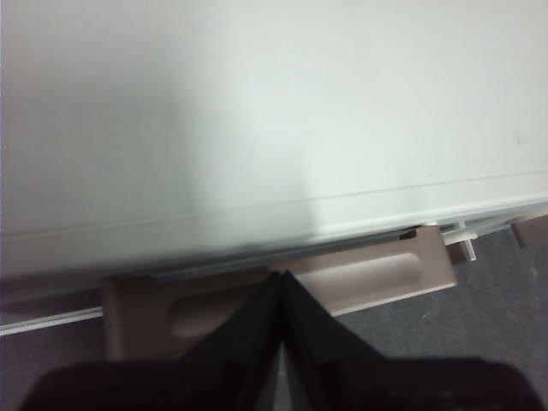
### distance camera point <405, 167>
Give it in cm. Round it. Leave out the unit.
16

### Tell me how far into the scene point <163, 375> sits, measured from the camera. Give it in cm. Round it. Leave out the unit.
6

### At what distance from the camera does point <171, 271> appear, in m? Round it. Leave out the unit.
0.13

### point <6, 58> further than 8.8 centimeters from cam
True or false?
True

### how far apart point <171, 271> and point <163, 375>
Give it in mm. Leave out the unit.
82

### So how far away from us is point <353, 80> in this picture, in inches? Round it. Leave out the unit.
6

